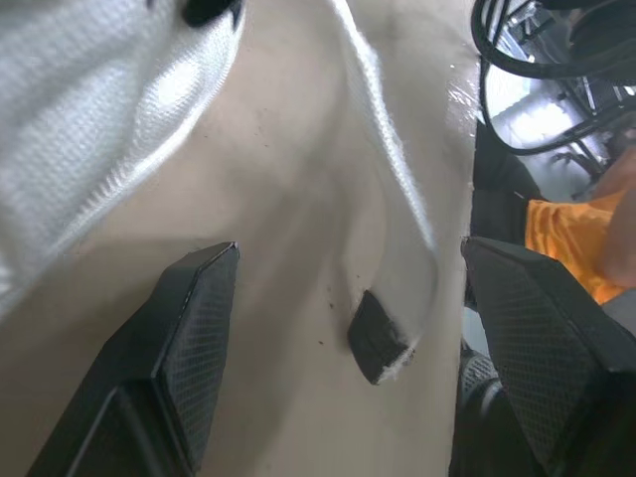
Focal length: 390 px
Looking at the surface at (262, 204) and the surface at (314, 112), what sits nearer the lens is the surface at (262, 204).
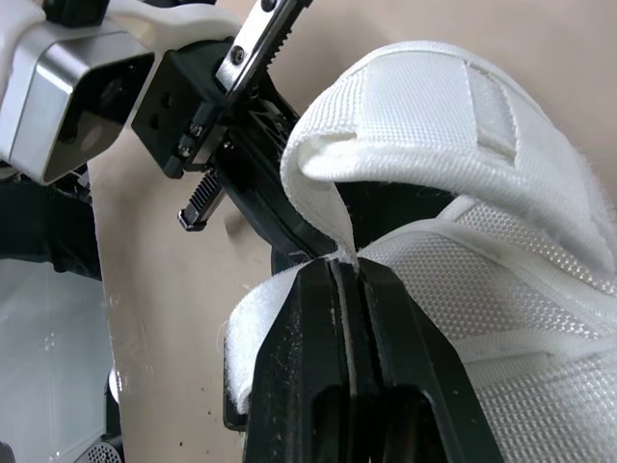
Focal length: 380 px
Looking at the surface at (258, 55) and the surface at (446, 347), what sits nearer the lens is the surface at (446, 347).
